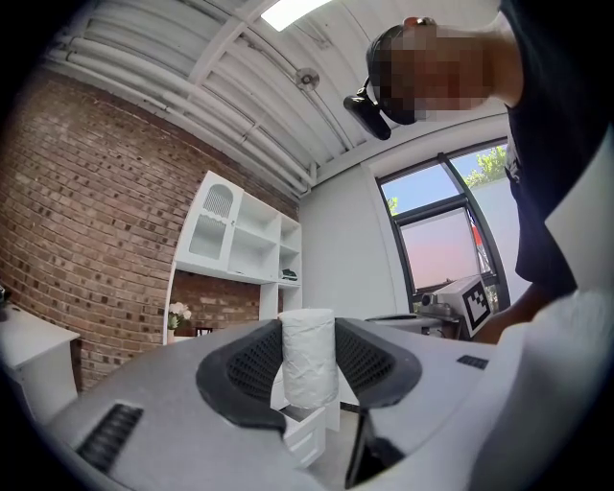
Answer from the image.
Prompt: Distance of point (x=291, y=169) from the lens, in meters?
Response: About 1.729 m.

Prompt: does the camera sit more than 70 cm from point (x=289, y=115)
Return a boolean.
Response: true

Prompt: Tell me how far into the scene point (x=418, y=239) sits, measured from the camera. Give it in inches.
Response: It's roughly 53.5 in from the lens.

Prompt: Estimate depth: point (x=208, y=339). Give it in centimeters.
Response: That's 6.1 cm.

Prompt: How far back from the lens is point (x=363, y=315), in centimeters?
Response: Roughly 116.3 cm from the viewpoint.

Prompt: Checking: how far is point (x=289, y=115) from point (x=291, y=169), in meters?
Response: 0.662 m

